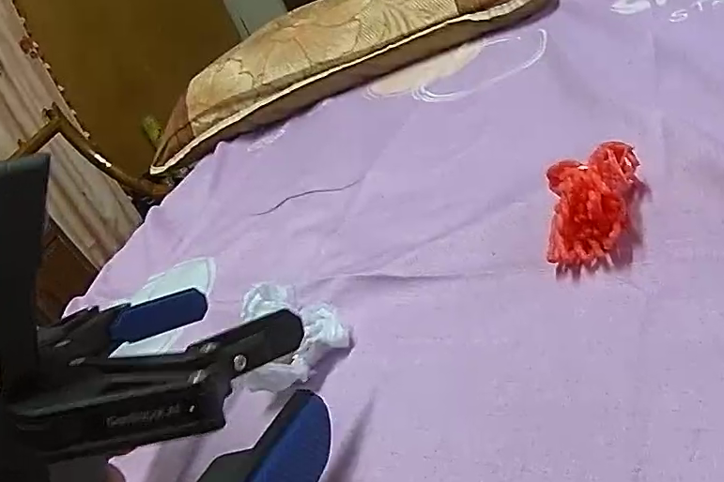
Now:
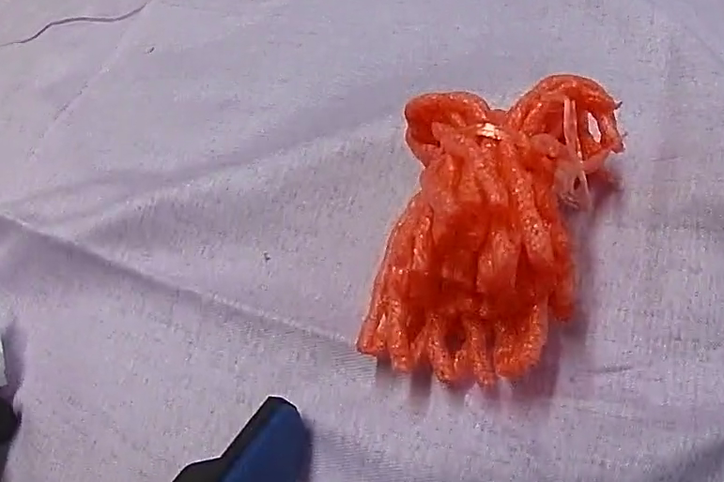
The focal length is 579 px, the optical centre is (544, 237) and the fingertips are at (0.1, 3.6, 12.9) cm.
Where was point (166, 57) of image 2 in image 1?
[398, 196]
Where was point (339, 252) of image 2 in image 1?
[530, 240]
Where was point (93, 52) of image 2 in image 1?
[335, 205]
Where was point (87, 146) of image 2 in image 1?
[365, 242]
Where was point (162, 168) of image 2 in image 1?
[422, 237]
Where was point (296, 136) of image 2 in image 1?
[494, 207]
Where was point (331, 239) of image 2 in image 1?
[525, 237]
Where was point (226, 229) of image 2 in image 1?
[471, 248]
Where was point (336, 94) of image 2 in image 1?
[509, 186]
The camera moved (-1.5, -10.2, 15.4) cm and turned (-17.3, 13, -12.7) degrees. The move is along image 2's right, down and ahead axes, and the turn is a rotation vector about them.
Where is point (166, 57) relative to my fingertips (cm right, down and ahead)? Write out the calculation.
In image 1: (398, 196)
Lens distortion: too large to triangulate
Estimated depth ≈ 19.1 cm
Right of the camera ≈ -15.4 cm
Down from the camera ≈ -7.4 cm
Offset = (right, down, depth) - fingertips = (-15.4, -7.4, 19.1) - (0.1, 3.6, 12.9) = (-15.5, -11.0, 6.2) cm
Between the fingers? no
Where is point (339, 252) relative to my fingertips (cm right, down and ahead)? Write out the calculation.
In image 1: (530, 240)
Lens distortion: small
Without the rotation = (530, 240) rotated by (17.3, -13, 12.7) degrees = (412, 39)
Disparity in y = 39 - 252 = -213 px
Pixels from centre = 39 - 237 = -198 px
Depth = (focal length · move down - pixels from centre · move ahead) / disparity = (579 · (-10.2) - (-198) · 15.4) / (-213) = (-5905.8 - (-3049.2)) / (-213) = -2856.6 / (-213) = 13.4 cm
Right of the camera ≈ -5.0 cm
Down from the camera ≈ 0.4 cm
Offset = (right, down, depth) - fingertips = (-5.0, 0.4, 13.4) - (0.1, 3.6, 12.9) = (-5.1, -3.2, 0.5) cm
Between the fingers? no
